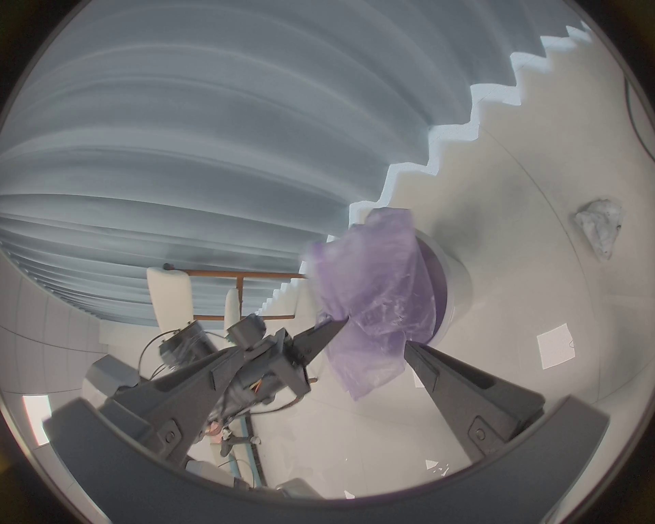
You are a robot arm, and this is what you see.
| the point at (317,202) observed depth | 24.9 inches |
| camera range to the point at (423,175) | 18.2 inches |
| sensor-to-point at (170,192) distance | 14.7 inches |
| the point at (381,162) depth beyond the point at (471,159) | 7.8 inches |
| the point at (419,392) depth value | 16.0 inches |
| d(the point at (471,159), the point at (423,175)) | 5.9 inches |
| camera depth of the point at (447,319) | 7.6 inches |
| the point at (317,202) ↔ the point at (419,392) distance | 27.9 inches |
